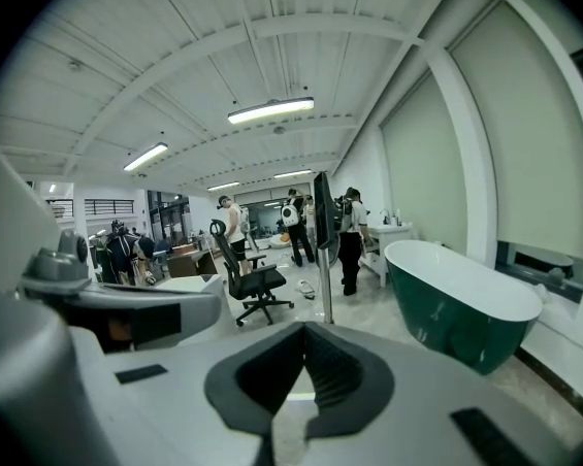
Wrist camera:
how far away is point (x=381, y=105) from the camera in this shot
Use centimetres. Close to 188.7cm.
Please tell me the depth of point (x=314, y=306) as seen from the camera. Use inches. I'd estimate 66.0in.
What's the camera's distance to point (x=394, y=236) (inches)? Roughly 68.1in.
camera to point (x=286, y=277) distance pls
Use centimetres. That's 274.0cm.
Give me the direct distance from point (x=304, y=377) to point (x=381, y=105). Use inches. 137.6in
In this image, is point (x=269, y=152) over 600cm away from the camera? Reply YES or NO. NO.
